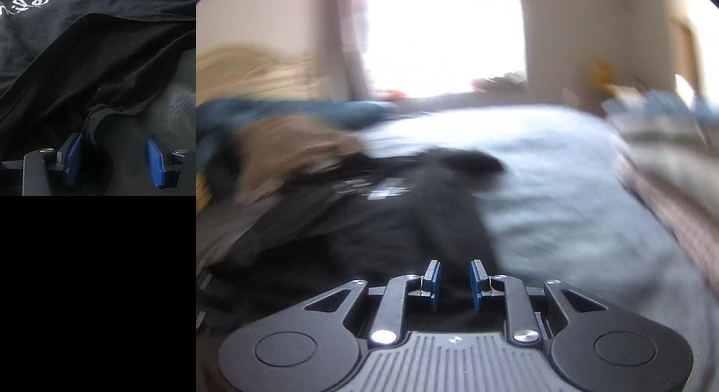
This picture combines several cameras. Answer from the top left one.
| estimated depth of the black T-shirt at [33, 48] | 258 millimetres. |
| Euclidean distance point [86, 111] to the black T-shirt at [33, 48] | 117 millimetres. |
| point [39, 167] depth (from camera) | 93 millimetres. |
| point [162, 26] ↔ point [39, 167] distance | 215 millimetres. |
